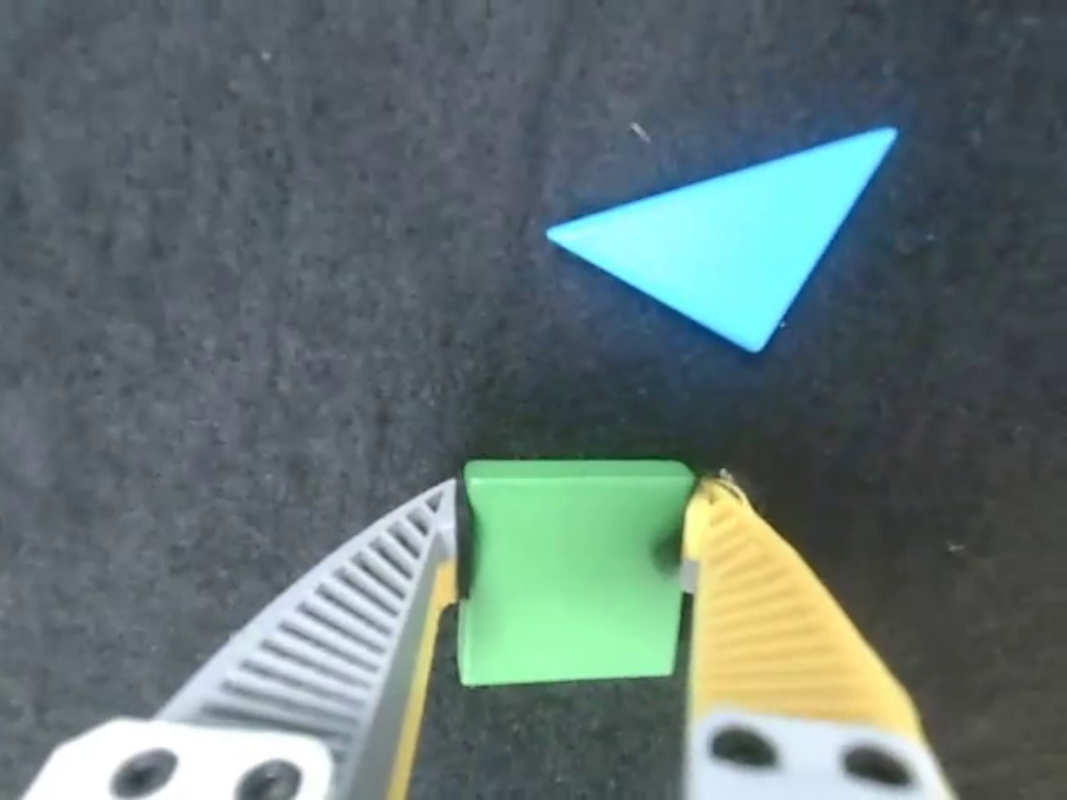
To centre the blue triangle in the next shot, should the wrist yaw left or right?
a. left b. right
b. right

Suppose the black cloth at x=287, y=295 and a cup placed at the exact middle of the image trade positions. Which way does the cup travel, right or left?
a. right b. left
b. left

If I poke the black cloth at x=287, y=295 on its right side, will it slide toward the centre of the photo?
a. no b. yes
a. no

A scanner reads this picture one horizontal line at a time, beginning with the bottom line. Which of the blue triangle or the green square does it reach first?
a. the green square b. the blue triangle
a. the green square

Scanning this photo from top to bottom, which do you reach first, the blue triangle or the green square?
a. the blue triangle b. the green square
a. the blue triangle

